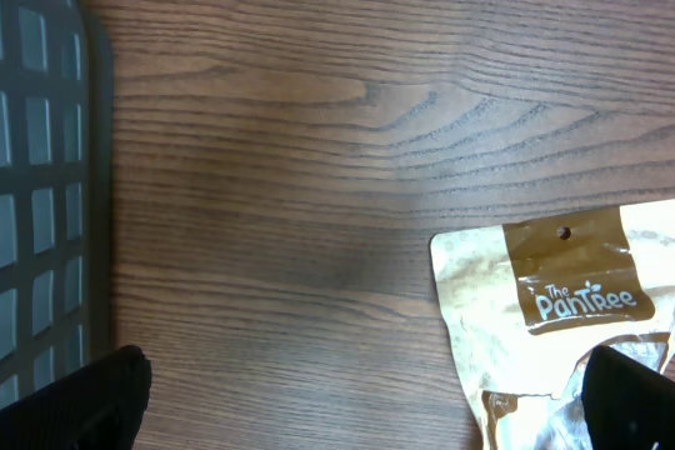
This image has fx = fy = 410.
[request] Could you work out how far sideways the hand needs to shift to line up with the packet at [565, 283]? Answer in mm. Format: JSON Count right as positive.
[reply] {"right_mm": 121}
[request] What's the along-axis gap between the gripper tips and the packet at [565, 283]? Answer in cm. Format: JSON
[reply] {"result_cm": 12.6}
